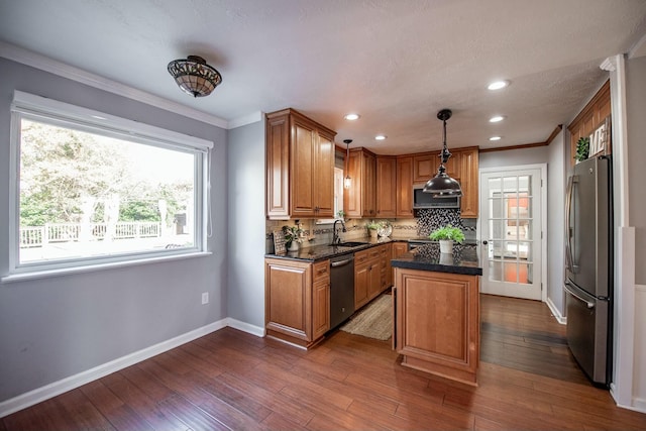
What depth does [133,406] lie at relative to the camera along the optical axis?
1.90m

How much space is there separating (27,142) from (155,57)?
44.7 inches

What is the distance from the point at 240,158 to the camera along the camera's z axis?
3191 millimetres

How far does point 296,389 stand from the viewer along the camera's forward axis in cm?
209

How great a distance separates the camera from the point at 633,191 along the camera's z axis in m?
1.87

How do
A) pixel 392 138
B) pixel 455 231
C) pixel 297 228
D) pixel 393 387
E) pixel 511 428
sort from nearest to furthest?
pixel 511 428
pixel 393 387
pixel 455 231
pixel 297 228
pixel 392 138

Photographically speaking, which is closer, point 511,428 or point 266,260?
point 511,428

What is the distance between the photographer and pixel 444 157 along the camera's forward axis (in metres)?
2.99

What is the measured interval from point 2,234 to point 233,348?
1.97m

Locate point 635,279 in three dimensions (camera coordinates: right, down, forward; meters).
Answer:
(2.15, 0.44, 1.86)

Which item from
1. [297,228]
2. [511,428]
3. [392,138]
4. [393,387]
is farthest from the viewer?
[392,138]

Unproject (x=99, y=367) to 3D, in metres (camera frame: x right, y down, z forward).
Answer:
(-1.85, 1.26, 2.23)

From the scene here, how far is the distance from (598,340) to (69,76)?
4.52 meters

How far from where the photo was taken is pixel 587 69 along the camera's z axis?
2.09 m

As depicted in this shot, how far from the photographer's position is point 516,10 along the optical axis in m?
1.48

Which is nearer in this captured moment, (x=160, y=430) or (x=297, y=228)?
(x=160, y=430)

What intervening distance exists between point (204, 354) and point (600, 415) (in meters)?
3.09

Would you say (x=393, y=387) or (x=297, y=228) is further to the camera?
(x=297, y=228)

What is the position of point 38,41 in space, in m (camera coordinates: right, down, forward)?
(-1.86, -1.14, 1.77)

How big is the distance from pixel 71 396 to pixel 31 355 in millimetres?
406

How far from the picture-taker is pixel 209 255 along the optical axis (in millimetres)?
3107

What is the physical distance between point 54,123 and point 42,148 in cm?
21

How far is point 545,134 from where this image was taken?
3801 millimetres
